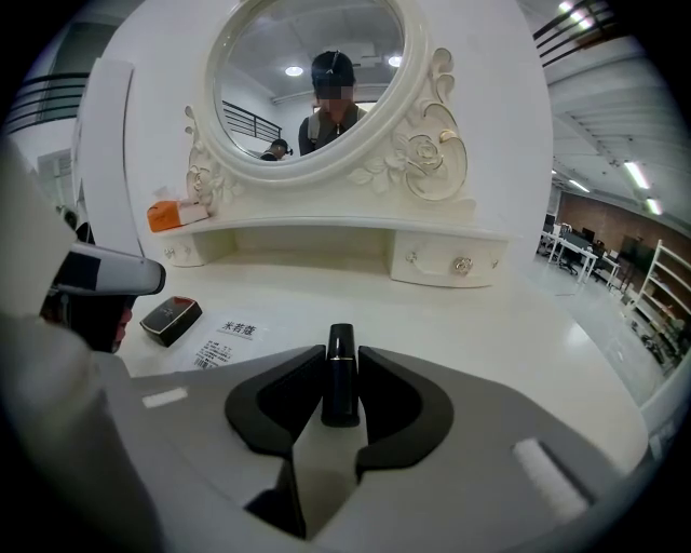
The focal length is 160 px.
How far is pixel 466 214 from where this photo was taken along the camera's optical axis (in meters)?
0.261

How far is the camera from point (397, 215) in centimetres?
28.9

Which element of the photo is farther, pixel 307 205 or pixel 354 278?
pixel 307 205

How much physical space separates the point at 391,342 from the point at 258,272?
238 mm

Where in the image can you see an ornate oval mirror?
(269, 66)

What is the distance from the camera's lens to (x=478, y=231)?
156 mm

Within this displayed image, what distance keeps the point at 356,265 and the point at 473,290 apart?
0.189 m

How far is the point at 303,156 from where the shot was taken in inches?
10.31

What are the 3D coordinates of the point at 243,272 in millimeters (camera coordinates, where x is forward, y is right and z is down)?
(266, -180, 1)

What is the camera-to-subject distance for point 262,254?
1.110 ft

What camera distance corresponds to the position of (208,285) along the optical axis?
227mm

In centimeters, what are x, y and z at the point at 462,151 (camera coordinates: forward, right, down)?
(21.1, 20.9, -21.2)

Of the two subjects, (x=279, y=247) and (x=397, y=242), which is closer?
(x=397, y=242)

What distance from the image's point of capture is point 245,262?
30.3 centimetres

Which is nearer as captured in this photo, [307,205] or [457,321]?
[457,321]

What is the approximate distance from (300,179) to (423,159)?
22.1 cm

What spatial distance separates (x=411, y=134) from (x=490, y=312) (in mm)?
299

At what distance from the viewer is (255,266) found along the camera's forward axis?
28.7 centimetres
